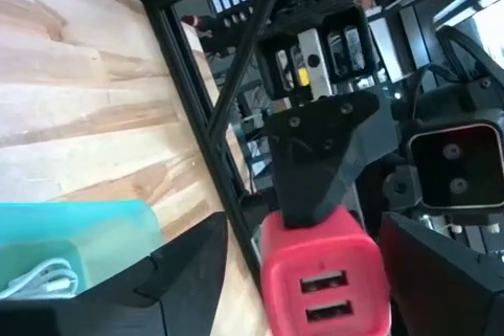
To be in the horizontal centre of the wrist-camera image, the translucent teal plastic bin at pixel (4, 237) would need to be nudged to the right.
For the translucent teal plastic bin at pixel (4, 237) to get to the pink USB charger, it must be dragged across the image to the right.
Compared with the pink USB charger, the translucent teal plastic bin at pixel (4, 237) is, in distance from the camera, farther.
